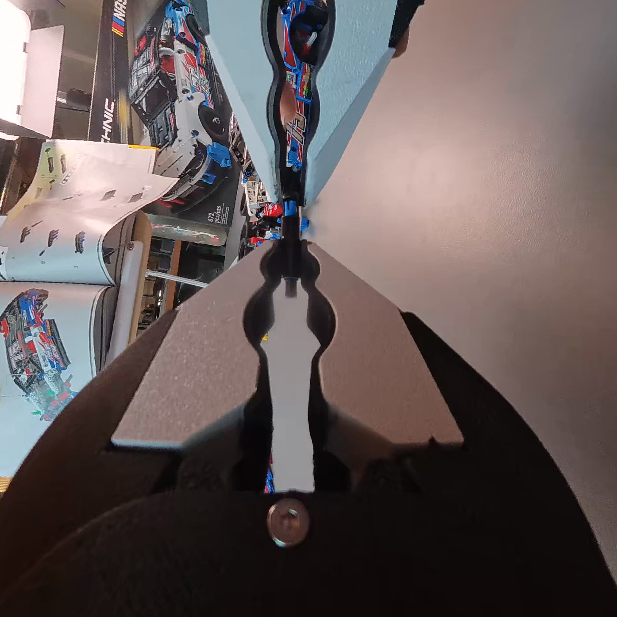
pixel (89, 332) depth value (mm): 431
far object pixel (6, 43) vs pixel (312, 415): pixel (6, 43)
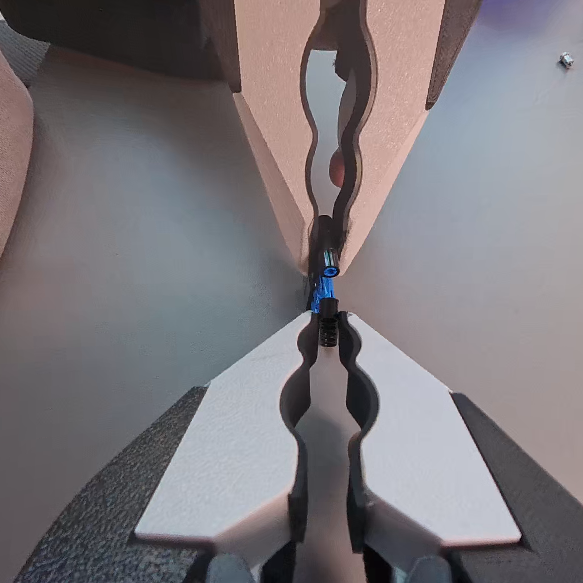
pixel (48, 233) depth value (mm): 216
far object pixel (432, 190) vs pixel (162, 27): pixel (162, 27)
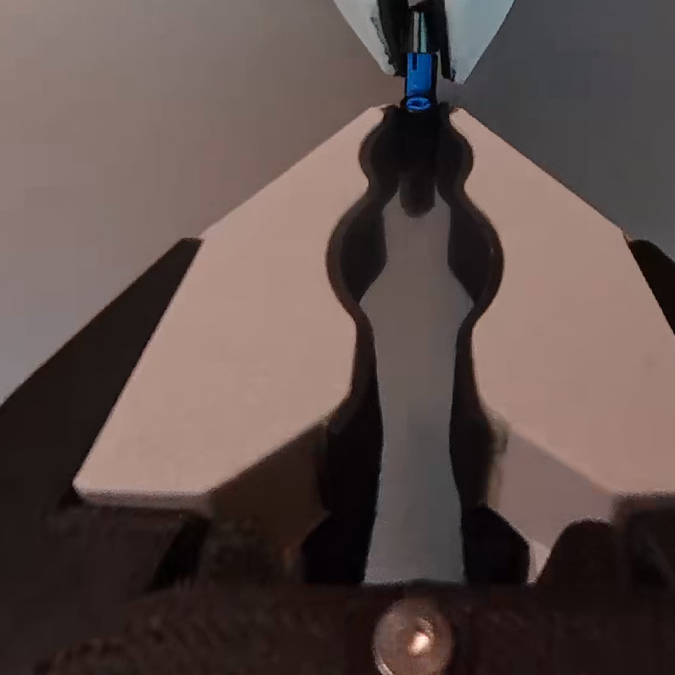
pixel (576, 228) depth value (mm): 94
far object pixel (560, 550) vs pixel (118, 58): pixel (118, 58)
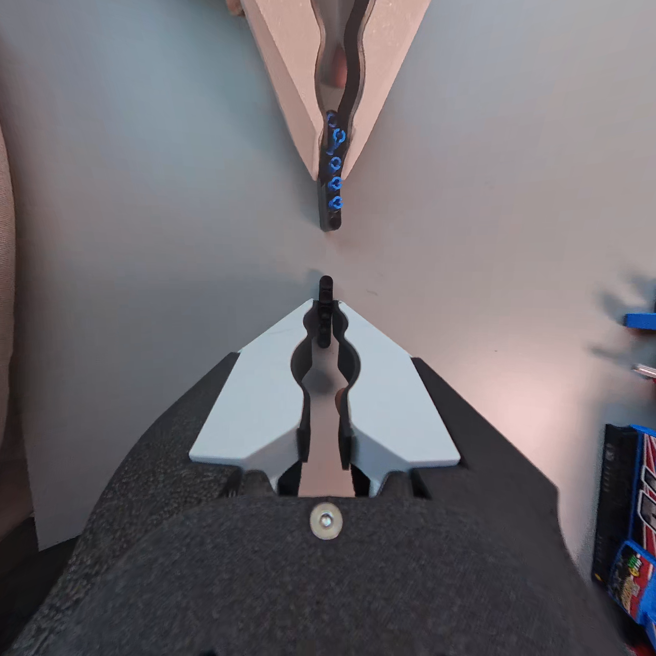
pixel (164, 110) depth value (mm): 147
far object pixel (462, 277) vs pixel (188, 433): pixel (462, 277)
